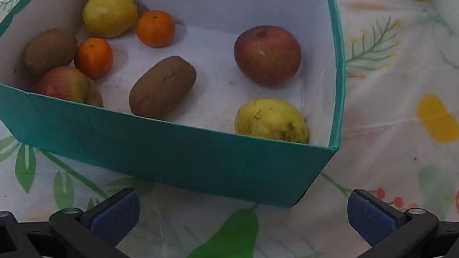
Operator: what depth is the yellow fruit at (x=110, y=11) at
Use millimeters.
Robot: about 317 millimeters
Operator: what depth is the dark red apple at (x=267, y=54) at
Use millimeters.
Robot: about 302 millimeters
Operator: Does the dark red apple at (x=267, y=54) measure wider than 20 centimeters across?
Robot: no
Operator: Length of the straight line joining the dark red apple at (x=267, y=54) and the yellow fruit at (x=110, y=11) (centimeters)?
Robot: about 17.8 centimeters
